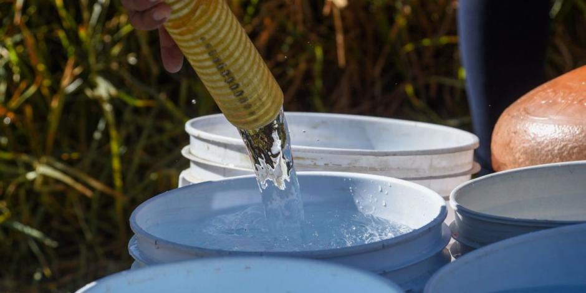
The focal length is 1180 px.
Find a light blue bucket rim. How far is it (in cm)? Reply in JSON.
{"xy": [414, 261], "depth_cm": 96.2}
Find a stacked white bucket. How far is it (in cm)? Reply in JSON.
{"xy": [341, 149], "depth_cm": 122.3}
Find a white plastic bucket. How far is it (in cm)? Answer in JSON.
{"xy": [234, 171], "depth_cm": 129.4}
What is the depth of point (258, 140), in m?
1.082
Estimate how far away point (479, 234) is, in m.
0.996
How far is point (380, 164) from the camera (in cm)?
122.9
